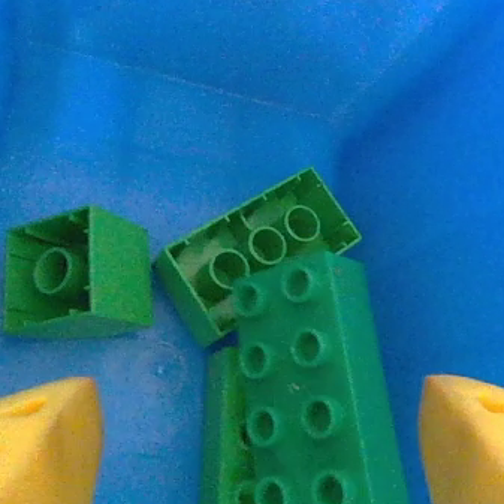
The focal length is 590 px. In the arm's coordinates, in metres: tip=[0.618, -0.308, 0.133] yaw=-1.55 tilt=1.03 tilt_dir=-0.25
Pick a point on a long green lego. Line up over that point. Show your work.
Long green lego: at (316, 395)
Where the gripper would land: (130, 459)
Gap right in the image ~ 0.033 m
Gap up in the image ~ 0.011 m
Image right, in the arm's axes = (cos(yaw), sin(yaw)) = (cos(-1.55), sin(-1.55)) = (0.021, -1.000)
Image up, in the arm's axes = (-sin(yaw), cos(yaw)) = (1.000, 0.021)
Move = gap right * image right + gap up * image up = 0.033 * (0.021, -1.000) + 0.011 * (1.000, 0.021) = (0.012, -0.033) m
New position = tip + move = (0.618, -0.308) + (0.012, -0.033) = (0.630, -0.341) m
Length of the move = sqrt(0.012**2 + (-0.033)**2) = 0.035 m
Lined up before the move (within 0.02 m)? 0.035 >= 0.02, so no
